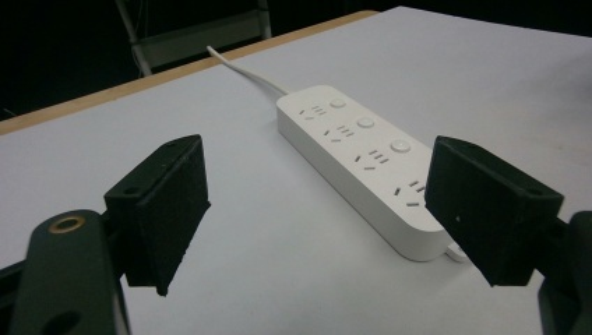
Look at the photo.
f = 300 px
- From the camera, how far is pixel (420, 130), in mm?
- 305 mm
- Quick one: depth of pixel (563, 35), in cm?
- 47.2 cm
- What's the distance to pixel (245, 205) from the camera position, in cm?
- 24.4 cm
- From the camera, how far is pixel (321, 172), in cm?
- 26.3 cm
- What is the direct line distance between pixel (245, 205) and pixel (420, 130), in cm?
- 19.1 cm
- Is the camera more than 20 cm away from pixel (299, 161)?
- Yes
